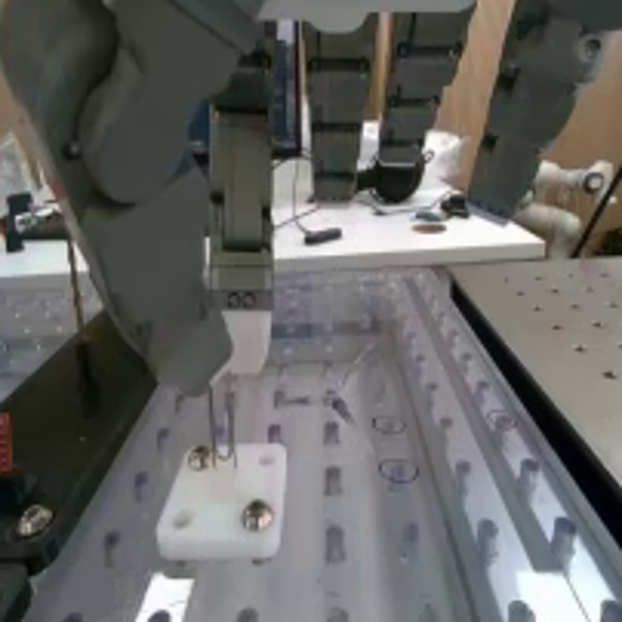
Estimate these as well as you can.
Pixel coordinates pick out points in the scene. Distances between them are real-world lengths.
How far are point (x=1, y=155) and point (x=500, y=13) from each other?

90.9 in

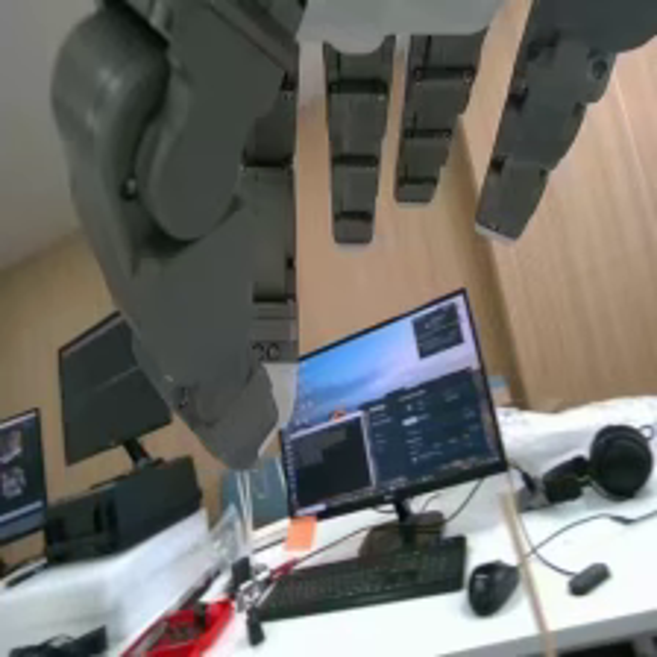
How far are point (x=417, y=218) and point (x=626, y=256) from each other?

46.9 in

